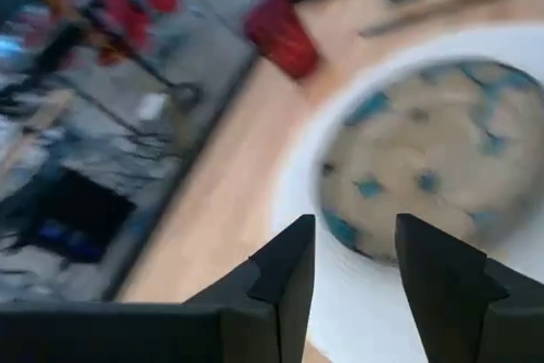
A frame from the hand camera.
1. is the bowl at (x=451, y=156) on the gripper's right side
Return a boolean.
True
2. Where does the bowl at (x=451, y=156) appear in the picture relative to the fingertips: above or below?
The bowl at (x=451, y=156) appears above the fingertips in the picture.
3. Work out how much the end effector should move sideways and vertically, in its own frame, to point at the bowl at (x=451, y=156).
The gripper should go 0.102 metres right and 0.040 metres down.
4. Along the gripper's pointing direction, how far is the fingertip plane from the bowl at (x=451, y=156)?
0.201 metres more.
